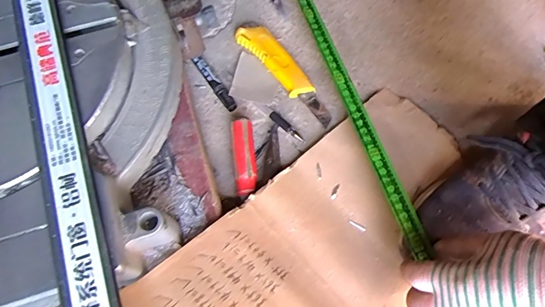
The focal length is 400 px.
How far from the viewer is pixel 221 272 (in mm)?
360

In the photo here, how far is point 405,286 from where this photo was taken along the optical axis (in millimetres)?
394

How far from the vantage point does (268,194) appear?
1.364 feet

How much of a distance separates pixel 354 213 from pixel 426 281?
0.379 feet

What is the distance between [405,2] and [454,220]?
1.063ft

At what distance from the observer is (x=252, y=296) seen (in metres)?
0.35

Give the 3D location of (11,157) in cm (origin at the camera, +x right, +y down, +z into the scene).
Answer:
(-22.5, 0.3, 34.4)

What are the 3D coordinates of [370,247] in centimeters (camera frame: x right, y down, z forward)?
(10.2, 9.7, 41.4)

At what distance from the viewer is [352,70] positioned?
510mm

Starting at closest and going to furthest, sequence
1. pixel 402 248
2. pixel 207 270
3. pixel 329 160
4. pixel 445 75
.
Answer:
1. pixel 207 270
2. pixel 402 248
3. pixel 329 160
4. pixel 445 75

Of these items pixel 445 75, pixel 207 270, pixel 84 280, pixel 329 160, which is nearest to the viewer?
pixel 84 280

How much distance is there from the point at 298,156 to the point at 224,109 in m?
0.11

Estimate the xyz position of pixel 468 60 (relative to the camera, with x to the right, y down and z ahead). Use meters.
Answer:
(0.255, -0.120, 0.517)

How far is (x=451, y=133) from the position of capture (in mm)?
470

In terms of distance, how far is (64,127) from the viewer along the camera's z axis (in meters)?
0.34

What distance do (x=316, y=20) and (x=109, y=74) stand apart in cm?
25.7

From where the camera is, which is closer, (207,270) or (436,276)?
(436,276)

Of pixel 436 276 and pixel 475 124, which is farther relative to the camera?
pixel 475 124

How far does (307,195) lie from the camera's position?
42.8 centimetres

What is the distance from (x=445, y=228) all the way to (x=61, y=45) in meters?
0.41

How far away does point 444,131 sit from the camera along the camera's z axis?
0.47m

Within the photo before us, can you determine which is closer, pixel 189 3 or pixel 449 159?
pixel 189 3

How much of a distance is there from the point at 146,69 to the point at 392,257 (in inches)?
12.41
